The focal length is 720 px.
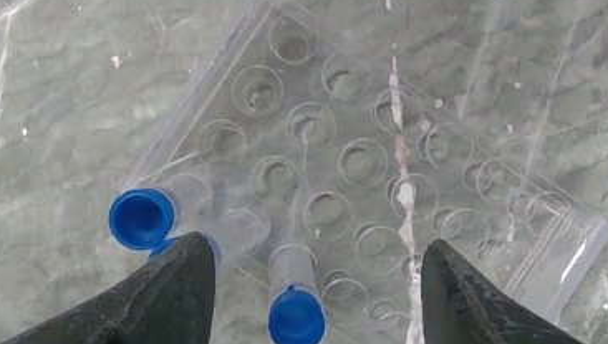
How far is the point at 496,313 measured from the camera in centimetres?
10.0

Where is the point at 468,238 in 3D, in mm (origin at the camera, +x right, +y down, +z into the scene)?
(58, 23, 248)

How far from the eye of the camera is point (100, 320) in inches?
3.89

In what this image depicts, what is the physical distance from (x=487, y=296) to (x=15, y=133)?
18.4cm

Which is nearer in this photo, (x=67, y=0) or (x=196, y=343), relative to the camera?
(x=196, y=343)

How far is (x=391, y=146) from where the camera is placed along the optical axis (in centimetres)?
24.5

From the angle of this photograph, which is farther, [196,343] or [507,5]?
[507,5]

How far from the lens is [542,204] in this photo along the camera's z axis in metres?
0.248

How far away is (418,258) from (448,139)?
0.140 feet

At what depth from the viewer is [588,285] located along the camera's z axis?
0.823ft

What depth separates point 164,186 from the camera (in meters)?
0.243

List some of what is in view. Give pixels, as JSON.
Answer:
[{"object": "clear plastic tube rack", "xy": [375, 154]}]

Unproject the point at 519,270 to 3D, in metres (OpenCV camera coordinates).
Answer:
(0.076, 0.035, 0.249)

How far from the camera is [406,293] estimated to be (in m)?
0.248

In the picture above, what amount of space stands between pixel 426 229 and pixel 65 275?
0.123 meters

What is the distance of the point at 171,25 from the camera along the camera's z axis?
24.0 centimetres

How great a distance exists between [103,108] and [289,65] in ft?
0.207

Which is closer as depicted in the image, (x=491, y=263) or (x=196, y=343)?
(x=196, y=343)
